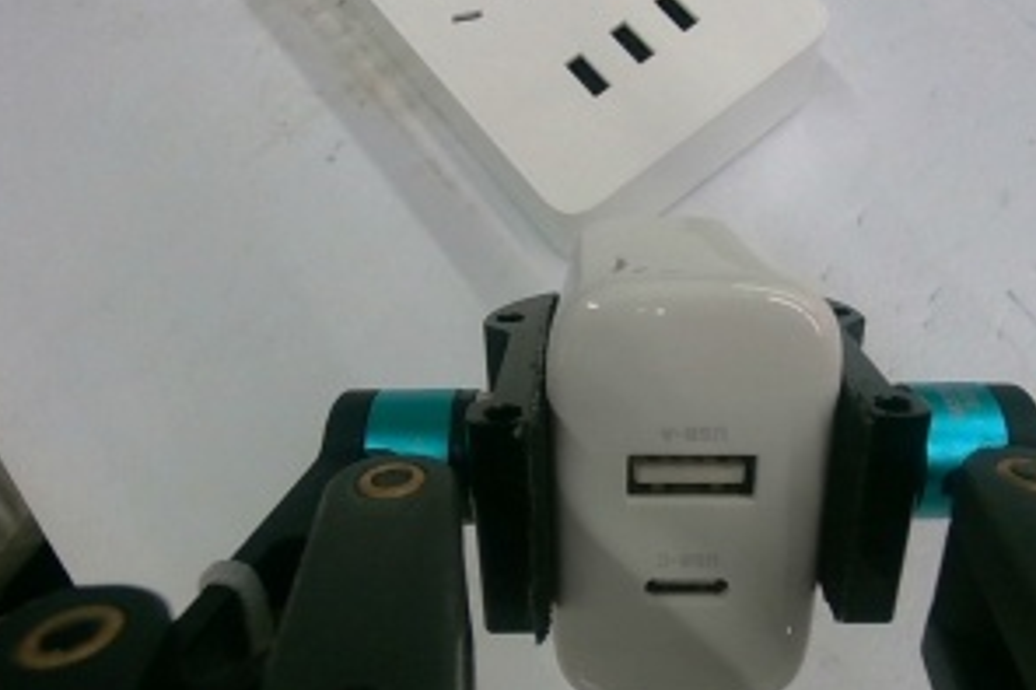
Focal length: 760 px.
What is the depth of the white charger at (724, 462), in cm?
9.1
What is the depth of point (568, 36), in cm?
19.0
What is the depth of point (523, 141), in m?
0.184
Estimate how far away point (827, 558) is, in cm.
9.5
